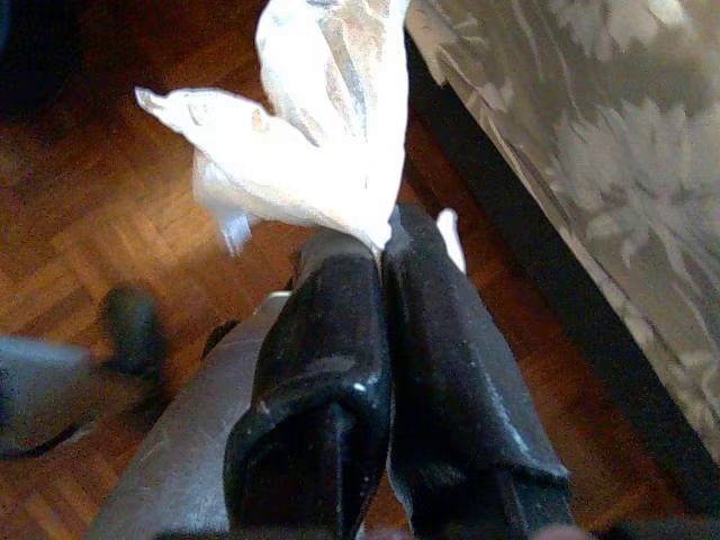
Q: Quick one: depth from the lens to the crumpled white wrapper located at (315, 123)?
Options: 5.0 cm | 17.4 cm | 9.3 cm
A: 9.3 cm
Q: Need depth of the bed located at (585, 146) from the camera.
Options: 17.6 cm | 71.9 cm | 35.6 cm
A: 35.6 cm
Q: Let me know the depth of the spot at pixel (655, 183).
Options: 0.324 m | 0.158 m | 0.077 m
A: 0.324 m
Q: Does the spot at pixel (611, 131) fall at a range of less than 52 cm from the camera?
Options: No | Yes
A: Yes
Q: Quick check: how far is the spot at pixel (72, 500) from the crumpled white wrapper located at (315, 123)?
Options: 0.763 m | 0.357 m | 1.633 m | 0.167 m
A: 0.763 m
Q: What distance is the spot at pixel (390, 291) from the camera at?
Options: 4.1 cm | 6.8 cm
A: 6.8 cm
